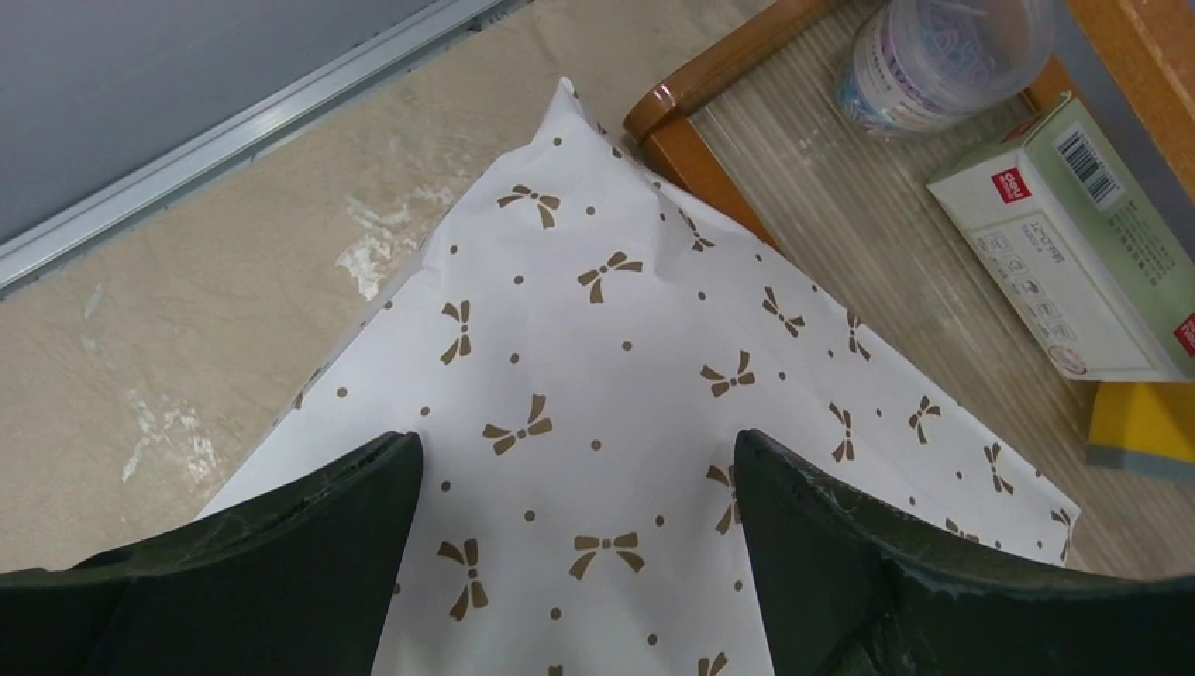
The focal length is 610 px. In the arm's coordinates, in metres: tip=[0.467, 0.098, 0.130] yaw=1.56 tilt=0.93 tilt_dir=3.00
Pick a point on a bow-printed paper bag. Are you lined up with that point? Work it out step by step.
Bow-printed paper bag: at (595, 334)
Where the gripper would land if it went straight down: (573, 440)
Gap right in the picture ≈ 0.007 m
Gap up in the picture ≈ 0.027 m
Picture right, in the arm's axes = (cos(yaw), sin(yaw)) = (cos(1.56), sin(1.56)) = (0.011, 1.000)
Picture up, in the arm's axes = (-sin(yaw), cos(yaw)) = (-1.000, 0.011)
Move = gap right * picture right + gap up * picture up = 0.007 * (0.011, 1.000) + 0.027 * (-1.000, 0.011) = (-0.027, 0.007) m
Target = tip + move = (0.467, 0.098) + (-0.027, 0.007) = (0.440, 0.105) m
Distance to move = sqrt((-0.027)^2 + 0.007^2) = 0.028 m
Lined up (within 0.02 m)? 0.028 >= 0.02, so no
